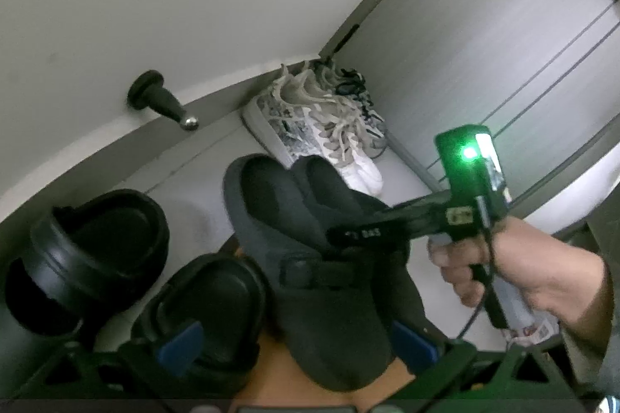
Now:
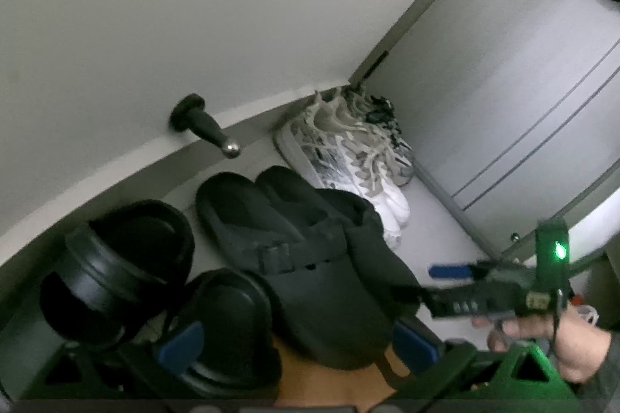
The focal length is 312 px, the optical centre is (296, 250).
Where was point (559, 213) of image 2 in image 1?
[538, 184]
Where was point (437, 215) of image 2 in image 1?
[412, 187]
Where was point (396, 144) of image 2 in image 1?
[368, 116]
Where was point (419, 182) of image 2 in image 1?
[392, 154]
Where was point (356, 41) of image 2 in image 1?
[324, 15]
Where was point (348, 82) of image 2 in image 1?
[318, 56]
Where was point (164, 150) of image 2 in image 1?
[124, 129]
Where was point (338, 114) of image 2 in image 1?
[306, 87]
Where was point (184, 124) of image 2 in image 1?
[142, 102]
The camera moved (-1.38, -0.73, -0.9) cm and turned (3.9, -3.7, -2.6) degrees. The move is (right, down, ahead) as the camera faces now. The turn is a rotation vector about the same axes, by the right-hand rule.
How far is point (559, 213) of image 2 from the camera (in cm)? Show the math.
Match in image 1: (538, 184)
Lens distortion: too large to triangulate
Estimated depth ~ 68.9 cm
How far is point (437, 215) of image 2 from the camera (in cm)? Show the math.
Match in image 1: (412, 187)
Lens distortion: too large to triangulate
Estimated depth ~ 78.5 cm
